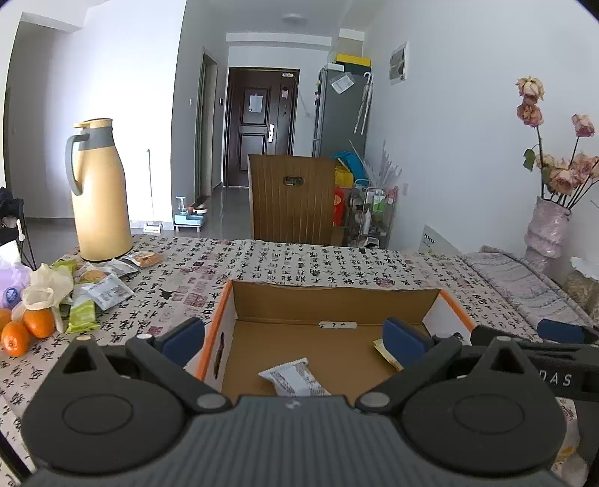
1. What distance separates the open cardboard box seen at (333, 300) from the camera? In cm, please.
39.2
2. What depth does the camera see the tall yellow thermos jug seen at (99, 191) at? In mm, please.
466
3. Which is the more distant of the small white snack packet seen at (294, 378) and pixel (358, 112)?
pixel (358, 112)
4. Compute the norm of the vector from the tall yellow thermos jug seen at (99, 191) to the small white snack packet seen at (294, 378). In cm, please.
51.3
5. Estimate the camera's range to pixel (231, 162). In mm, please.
4461
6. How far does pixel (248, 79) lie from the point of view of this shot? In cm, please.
394.9
